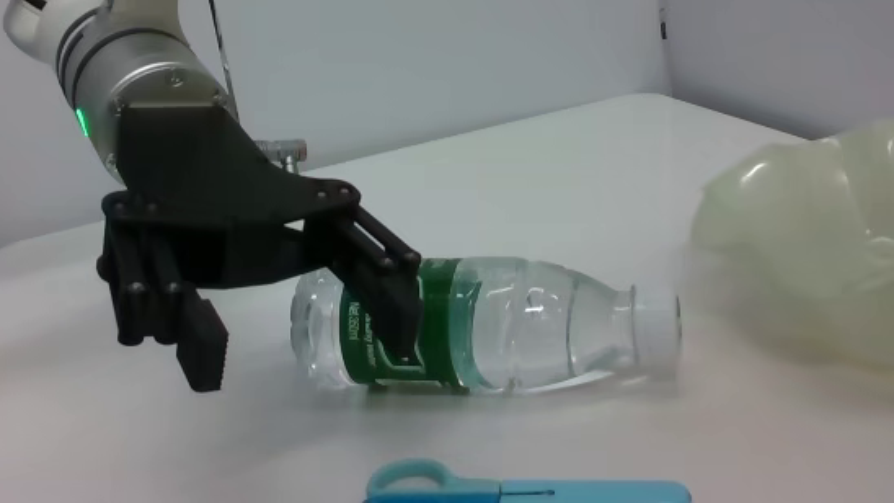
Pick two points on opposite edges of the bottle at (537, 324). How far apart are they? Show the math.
Actual span ≈ 17.8 cm
Endpoints: (292, 324), (679, 324)
Span in the image = 679 - 292 = 387 px
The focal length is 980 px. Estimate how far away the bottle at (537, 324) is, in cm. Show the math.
Distance = focal length · actual span / span in the image = 980 · 17.8 / 387 = 45.1 cm
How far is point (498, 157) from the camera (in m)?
0.82
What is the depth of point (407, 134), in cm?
90.1
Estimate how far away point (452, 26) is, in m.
0.89
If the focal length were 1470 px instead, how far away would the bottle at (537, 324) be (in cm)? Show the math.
Distance = focal length · actual span / span in the image = 1470 · 17.8 / 387 = 67.6 cm
